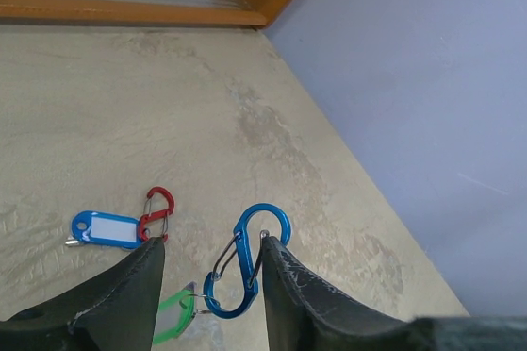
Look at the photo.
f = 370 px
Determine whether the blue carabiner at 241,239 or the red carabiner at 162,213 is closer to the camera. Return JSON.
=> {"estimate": "blue carabiner"}
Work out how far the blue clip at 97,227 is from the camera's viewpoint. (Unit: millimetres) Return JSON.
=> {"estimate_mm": 233}
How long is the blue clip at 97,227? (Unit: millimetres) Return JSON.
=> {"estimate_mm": 41}
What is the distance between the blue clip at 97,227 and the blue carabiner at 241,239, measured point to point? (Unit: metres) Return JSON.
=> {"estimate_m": 0.123}
